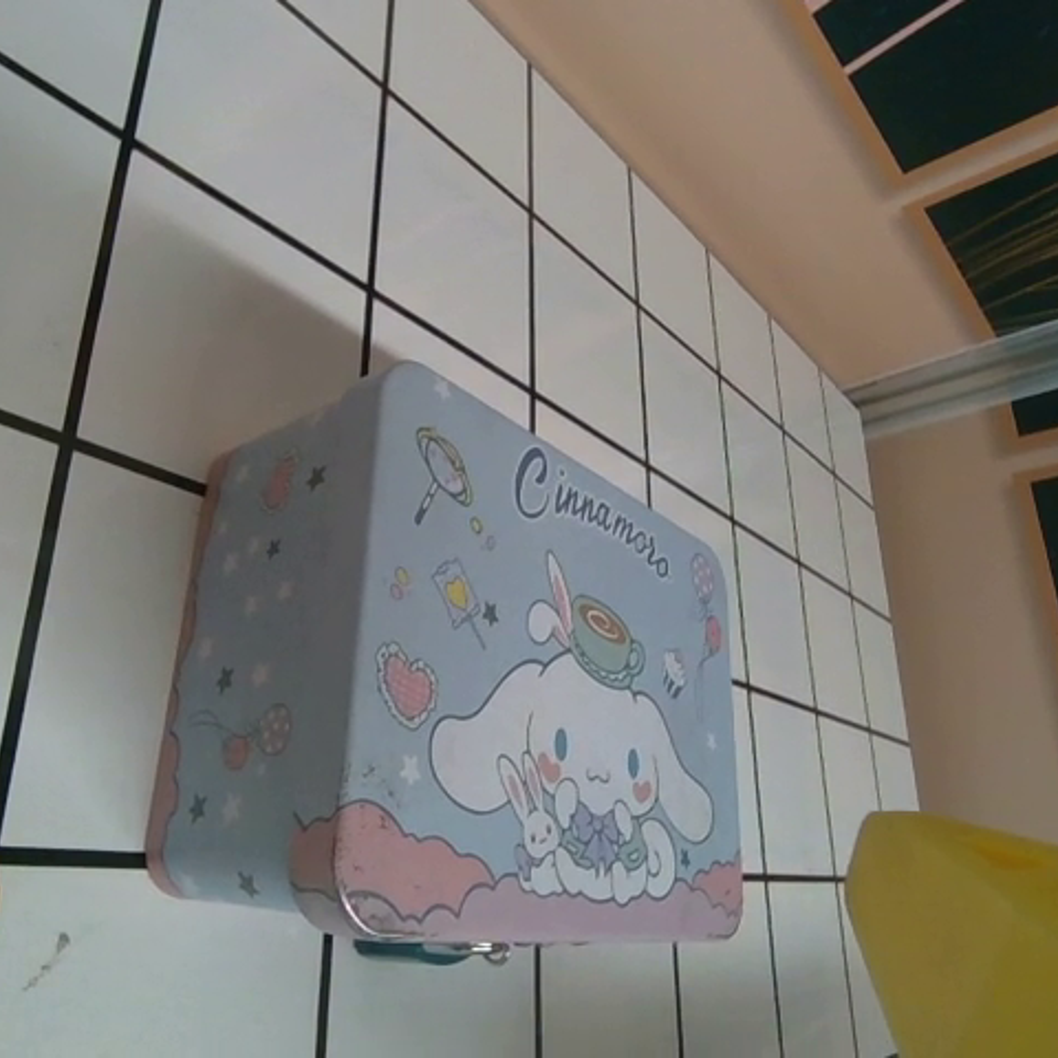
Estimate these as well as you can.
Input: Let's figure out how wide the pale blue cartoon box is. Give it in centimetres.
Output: The pale blue cartoon box measures 12.6 cm across.
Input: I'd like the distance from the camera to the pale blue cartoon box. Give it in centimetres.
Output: From the lens, the pale blue cartoon box is about 19.5 cm away.
